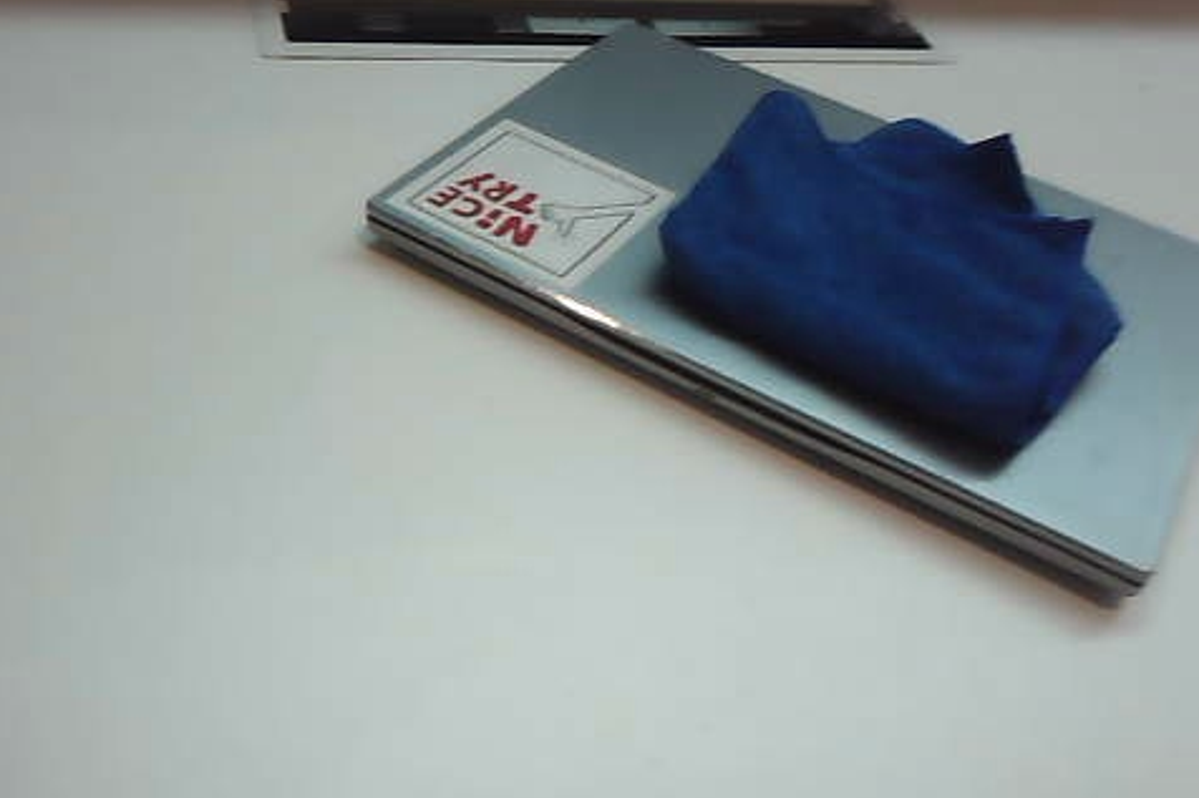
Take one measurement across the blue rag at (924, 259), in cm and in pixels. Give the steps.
True span: about 16.6 cm
Opposite edges: (712, 166), (1111, 341)
Span in the image = sqrt((1111 - 712)^2 + (341 - 166)^2) = 436 px
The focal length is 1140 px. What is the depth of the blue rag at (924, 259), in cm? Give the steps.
Distance from the camera = focal length * true span / span in the image = 1140 * 16.6 / 436 = 43.4 cm
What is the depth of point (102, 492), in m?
0.375
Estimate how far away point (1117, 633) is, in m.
0.384
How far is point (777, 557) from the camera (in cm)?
38.9
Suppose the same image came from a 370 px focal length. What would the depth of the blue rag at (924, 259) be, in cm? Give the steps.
Distance from the camera = focal length * true span / span in the image = 370 * 16.6 / 436 = 14.1 cm
